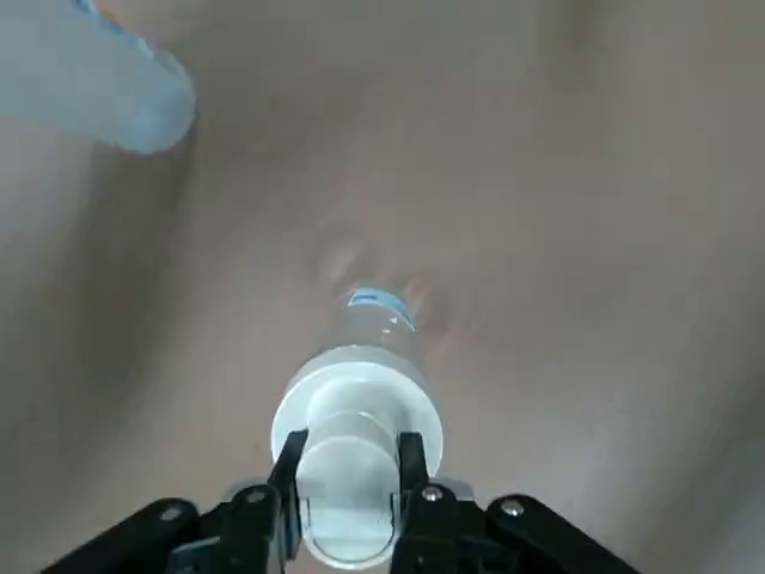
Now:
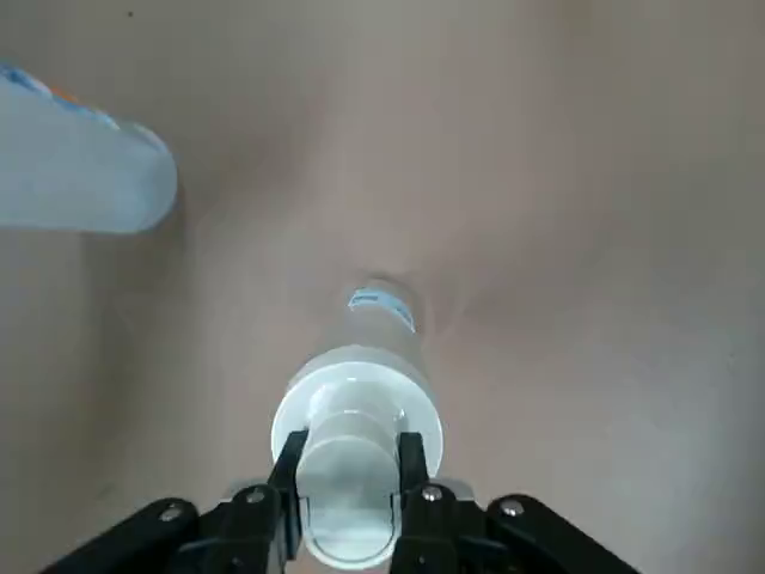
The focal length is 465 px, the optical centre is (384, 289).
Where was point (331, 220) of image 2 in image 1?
[321, 183]
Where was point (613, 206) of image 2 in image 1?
[572, 230]
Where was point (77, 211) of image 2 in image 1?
[96, 115]
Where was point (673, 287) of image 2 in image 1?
[607, 313]
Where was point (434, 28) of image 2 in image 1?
[451, 34]
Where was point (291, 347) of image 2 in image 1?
[259, 288]
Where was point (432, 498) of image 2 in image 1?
on the gripper
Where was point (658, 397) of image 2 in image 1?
[572, 407]
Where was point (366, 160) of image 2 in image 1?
[364, 137]
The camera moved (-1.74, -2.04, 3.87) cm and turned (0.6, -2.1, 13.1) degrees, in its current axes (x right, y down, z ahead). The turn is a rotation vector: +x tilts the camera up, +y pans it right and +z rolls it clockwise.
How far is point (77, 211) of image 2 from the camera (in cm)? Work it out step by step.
Same point in image 1: (96, 115)
Lens distortion: small
Without the rotation = (96, 115) rotated by (-0.6, 2.1, -13.1) degrees = (90, 190)
Disparity in y = 190 - 211 = -21 px
Pixels from centre = 190 - 289 = -99 px
Depth = (focal length * move down - pixels from centre * move ahead) / disparity = (465 * (-2.04) - (-99) * 3.87) / (-21) = (-948.6 - (-383.13)) / (-21) = -565.47 / (-21) = 26.9 cm
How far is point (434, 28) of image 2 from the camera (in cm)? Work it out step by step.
Same point in image 1: (451, 34)
Lens distortion: small
Without the rotation = (451, 34) rotated by (-0.6, 2.1, -13.1) degrees = (409, 29)
Disparity in x = 409 - 434 = -25 px
Pixels from centre = 409 - 384 = 25 px
Depth = (focal length * move right - pixels from centre * move ahead) / disparity = (465 * (-1.74) - 25 * 3.87) / (-25) = (-809.1 - 96.75) / (-25) = -905.85 / (-25) = 36.2 cm
